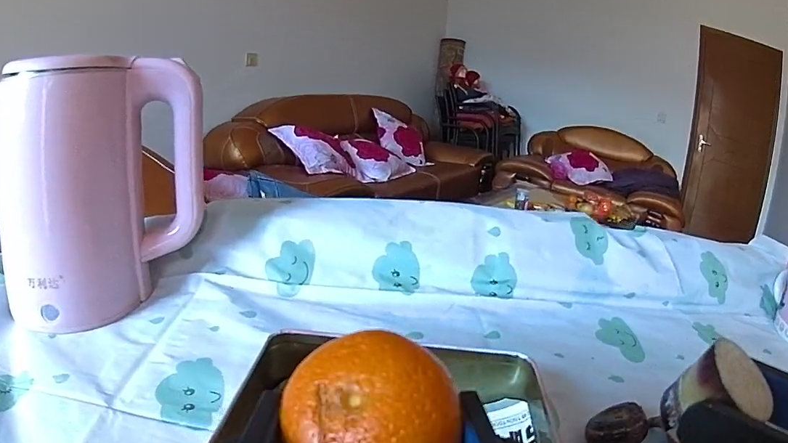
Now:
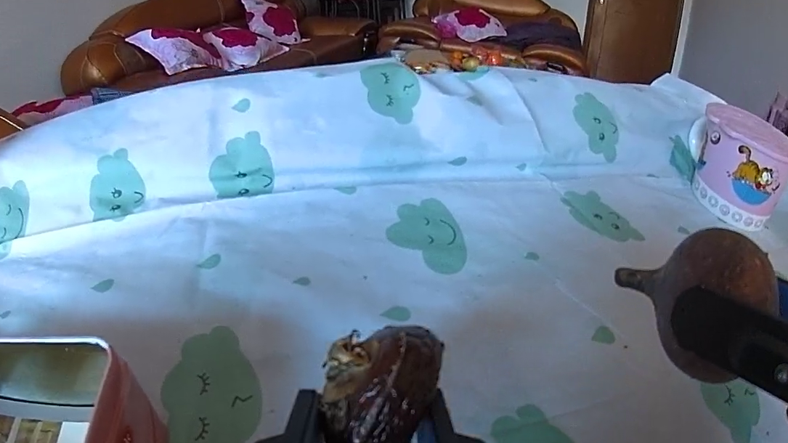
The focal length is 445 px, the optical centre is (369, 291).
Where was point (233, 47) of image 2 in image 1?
[367, 159]
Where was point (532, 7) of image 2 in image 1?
[637, 153]
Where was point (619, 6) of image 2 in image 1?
[715, 154]
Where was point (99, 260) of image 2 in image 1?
[398, 318]
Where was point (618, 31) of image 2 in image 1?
[713, 180]
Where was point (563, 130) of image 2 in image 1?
[693, 278]
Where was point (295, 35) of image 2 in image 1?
[421, 158]
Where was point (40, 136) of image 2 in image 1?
[324, 210]
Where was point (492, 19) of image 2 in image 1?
[600, 164]
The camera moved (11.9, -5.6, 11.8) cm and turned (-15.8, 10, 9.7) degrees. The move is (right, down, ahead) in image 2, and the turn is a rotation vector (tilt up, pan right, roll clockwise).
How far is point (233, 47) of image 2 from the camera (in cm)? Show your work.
In image 1: (367, 159)
Lens distortion: too large to triangulate
Depth: about 202.2 cm
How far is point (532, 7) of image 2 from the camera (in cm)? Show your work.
In image 1: (637, 153)
Lens distortion: too large to triangulate
Depth: about 285.6 cm
